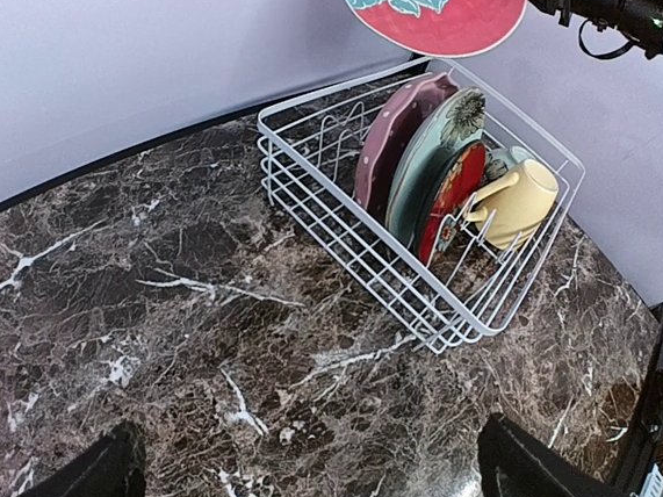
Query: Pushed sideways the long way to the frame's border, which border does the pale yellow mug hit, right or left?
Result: Left
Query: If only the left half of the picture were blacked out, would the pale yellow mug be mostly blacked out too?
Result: No
